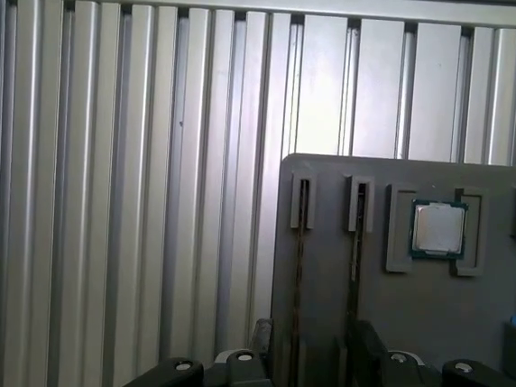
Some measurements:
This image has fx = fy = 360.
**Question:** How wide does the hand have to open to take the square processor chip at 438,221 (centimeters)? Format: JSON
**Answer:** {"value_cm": 3.4}

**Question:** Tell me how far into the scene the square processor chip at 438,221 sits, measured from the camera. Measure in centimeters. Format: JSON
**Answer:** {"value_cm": 22.9}

